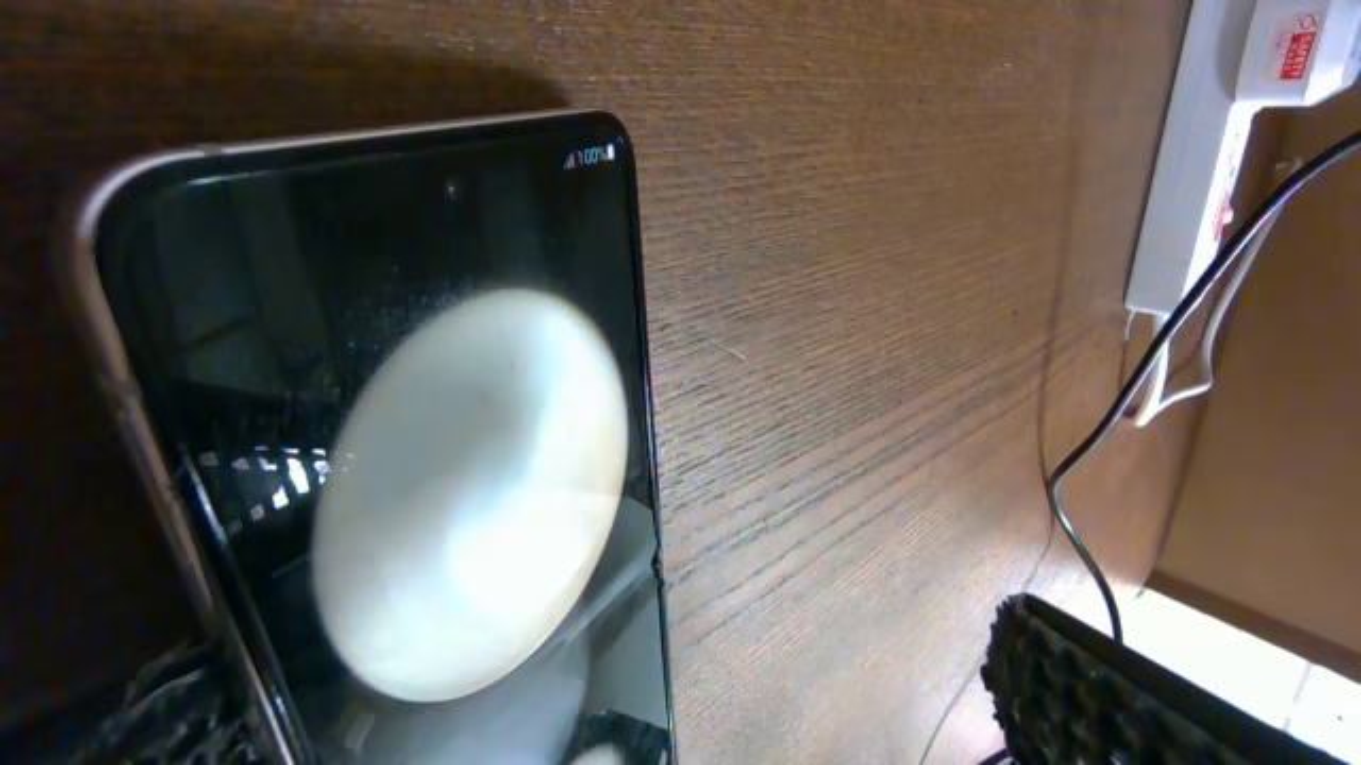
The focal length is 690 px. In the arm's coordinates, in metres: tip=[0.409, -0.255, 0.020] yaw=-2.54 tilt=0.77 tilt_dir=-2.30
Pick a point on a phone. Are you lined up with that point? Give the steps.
Phone: pixel (266, 258)
Where the gripper would land, going straight down: (574, 560)
Offset right in the image ≈ -0.038 m
Offset up in the image ≈ 0.051 m
Image right, in the arm's axes = (cos(yaw), sin(yaw)) = (cos(-2.54), sin(-2.54)) = (-0.824, -0.566)
Image up, in the arm's axes = (-sin(yaw), cos(yaw)) = (0.566, -0.824)
Move = offset right · image right + offset up · image up = -0.038 · (-0.824, -0.566) + 0.051 · (0.566, -0.824) = (0.060, -0.021) m
Goal = tip + move = (0.409, -0.255) + (0.060, -0.021) = (0.469, -0.276) m
Distance to move = √(0.060² + (-0.021)²) = 0.064 m
Lined up (within 0.02 m)? 0.064 ≥ 0.02, so no
